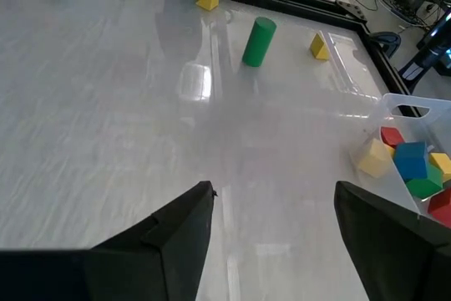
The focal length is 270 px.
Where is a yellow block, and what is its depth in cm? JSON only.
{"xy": [439, 159], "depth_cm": 34.0}
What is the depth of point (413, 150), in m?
0.310
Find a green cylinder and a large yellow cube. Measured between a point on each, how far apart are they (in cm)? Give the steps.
Green cylinder: at (263, 30), depth ≈ 36.3 cm
Large yellow cube: at (374, 163), depth ≈ 31.7 cm
Offset across the image ≈ 21.7 cm
Depth offset = 36.3 - 31.7 = 4.6 cm
Distance = sqrt(offset across the image^2 + depth offset^2) = sqrt(21.7^2 + 4.6^2) = 22.2 cm
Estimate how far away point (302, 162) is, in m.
0.323
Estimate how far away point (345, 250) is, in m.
0.272
